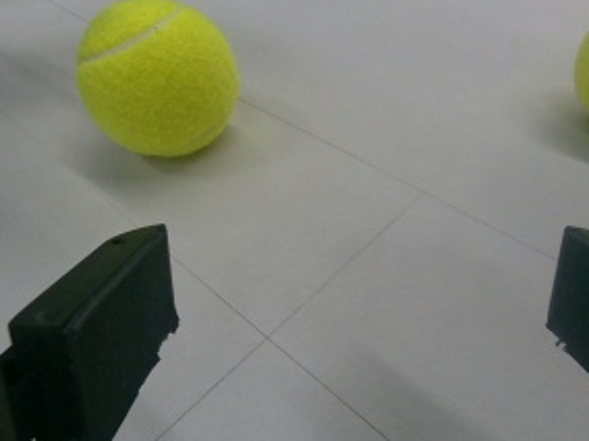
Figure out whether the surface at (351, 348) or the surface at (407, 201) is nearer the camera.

The surface at (351, 348)

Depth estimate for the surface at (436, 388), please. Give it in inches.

Approx. 5.1 in

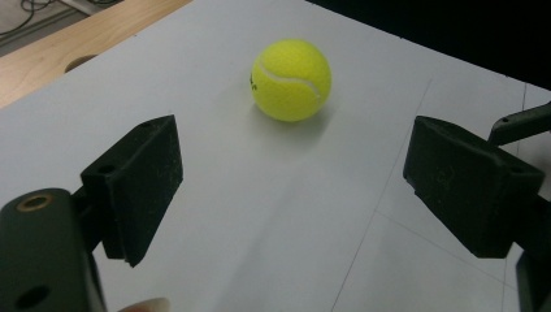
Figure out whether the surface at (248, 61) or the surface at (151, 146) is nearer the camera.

The surface at (151, 146)

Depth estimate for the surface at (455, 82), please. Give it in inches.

Approx. 12.2 in

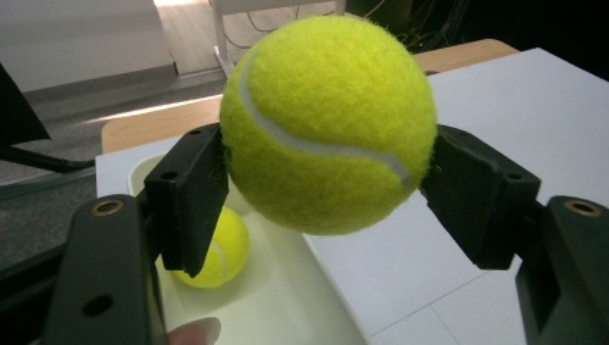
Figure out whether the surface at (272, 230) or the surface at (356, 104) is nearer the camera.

The surface at (356, 104)

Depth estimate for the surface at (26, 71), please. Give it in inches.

Approx. 57.4 in

